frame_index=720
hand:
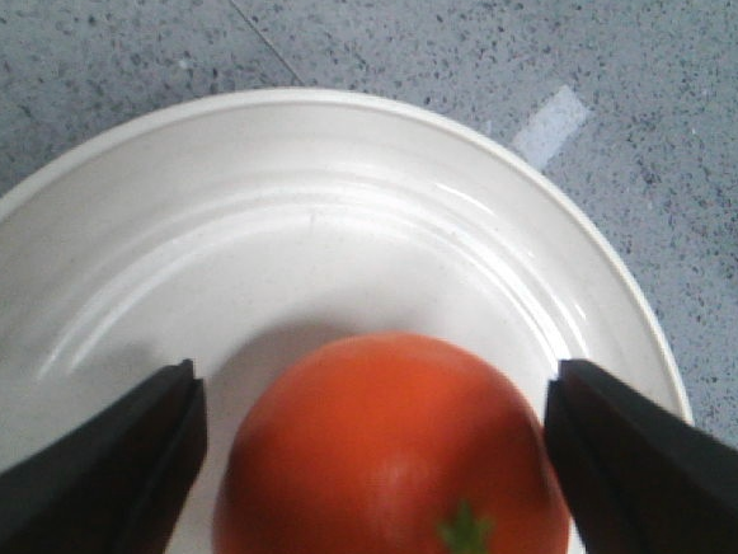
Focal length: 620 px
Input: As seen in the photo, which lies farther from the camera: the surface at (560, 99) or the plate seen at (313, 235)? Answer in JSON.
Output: {"answer": "surface at (560, 99)"}
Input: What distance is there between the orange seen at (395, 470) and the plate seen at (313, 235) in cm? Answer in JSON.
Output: {"answer_cm": 8.5}
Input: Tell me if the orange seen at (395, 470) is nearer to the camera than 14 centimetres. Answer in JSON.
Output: {"answer": true}
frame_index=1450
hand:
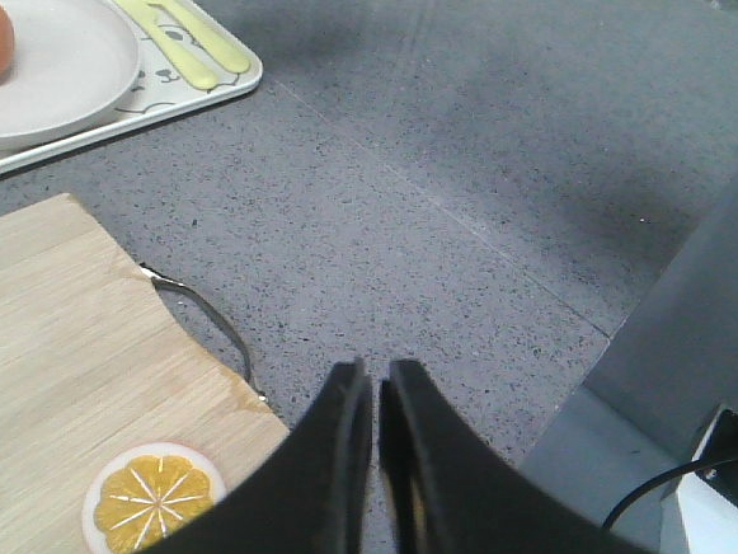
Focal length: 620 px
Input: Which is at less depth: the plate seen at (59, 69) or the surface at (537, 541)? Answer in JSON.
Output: {"answer": "surface at (537, 541)"}
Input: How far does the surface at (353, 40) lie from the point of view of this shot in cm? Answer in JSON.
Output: {"answer_cm": 59.1}
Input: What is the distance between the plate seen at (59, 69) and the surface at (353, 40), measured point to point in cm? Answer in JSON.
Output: {"answer_cm": 26.1}
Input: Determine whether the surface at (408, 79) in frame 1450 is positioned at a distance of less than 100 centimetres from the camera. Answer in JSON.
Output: {"answer": true}
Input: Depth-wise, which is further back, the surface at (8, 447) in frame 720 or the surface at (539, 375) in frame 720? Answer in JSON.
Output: {"answer": "surface at (539, 375) in frame 720"}
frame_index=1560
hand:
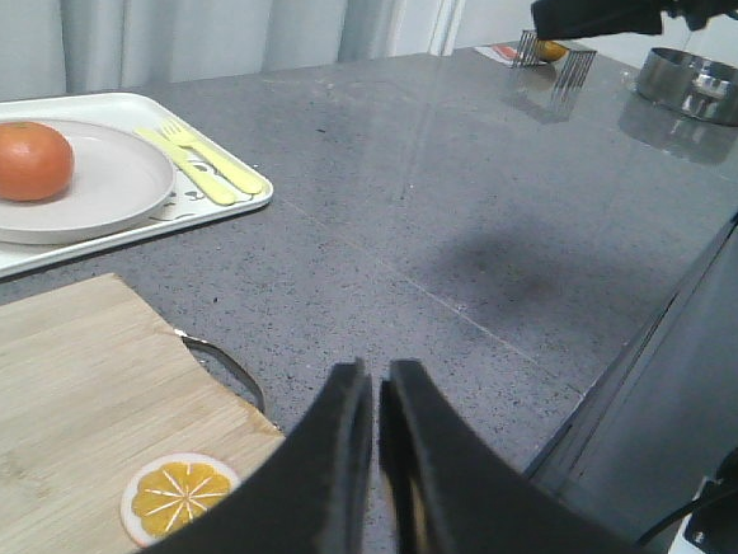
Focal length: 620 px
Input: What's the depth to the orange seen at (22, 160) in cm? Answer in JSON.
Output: {"answer_cm": 48.0}
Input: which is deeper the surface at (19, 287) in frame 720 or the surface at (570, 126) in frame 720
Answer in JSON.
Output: {"answer": "surface at (570, 126) in frame 720"}
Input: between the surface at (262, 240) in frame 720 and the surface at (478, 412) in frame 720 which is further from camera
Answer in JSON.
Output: {"answer": "surface at (262, 240) in frame 720"}
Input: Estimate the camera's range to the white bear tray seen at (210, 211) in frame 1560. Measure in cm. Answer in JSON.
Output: {"answer_cm": 56.3}
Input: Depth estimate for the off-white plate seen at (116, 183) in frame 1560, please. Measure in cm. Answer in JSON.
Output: {"answer_cm": 57.1}
